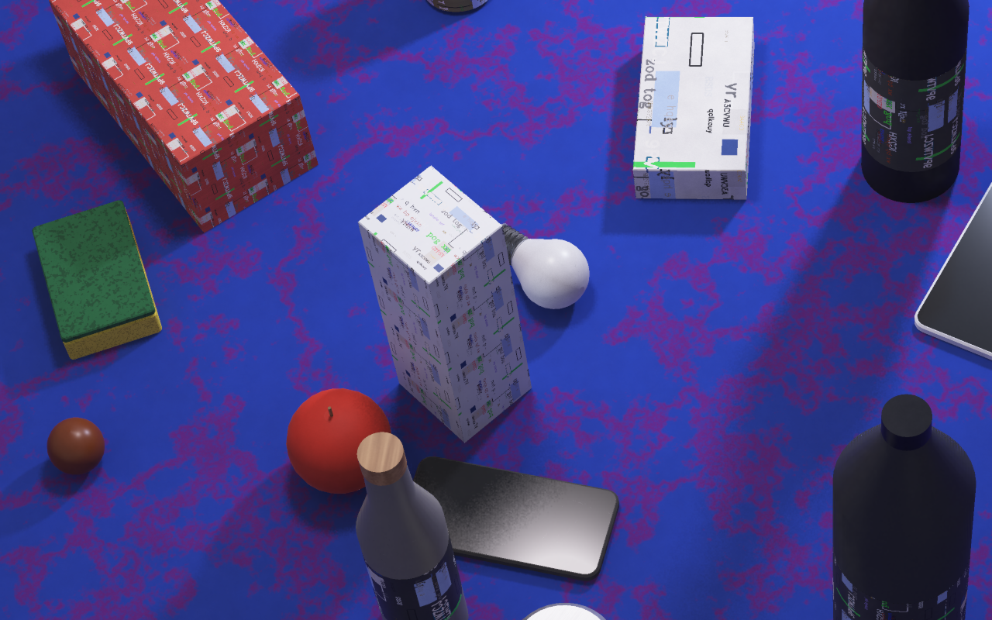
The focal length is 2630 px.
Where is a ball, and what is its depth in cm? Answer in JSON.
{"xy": [75, 446], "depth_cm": 194.4}
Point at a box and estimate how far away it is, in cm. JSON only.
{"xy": [694, 108], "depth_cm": 205.9}
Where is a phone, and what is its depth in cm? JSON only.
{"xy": [521, 517], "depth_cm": 190.5}
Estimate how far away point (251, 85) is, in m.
2.053
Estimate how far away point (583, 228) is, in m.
2.053
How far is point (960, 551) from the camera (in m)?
1.645
